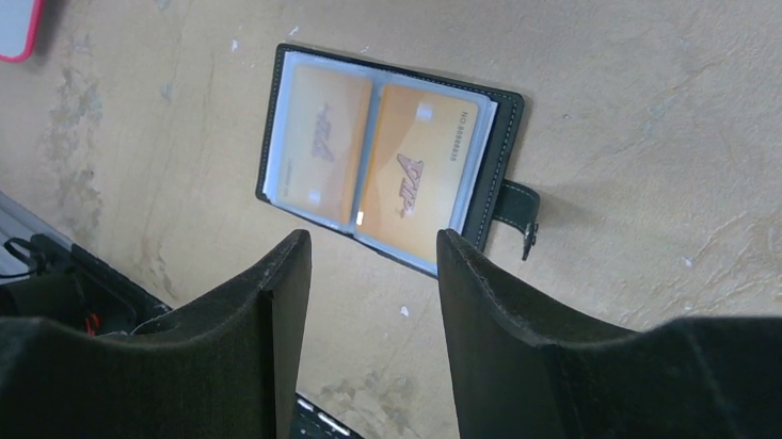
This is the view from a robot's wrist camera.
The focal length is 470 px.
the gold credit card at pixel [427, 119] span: 85 mm
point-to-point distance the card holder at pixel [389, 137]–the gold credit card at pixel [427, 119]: 25 mm
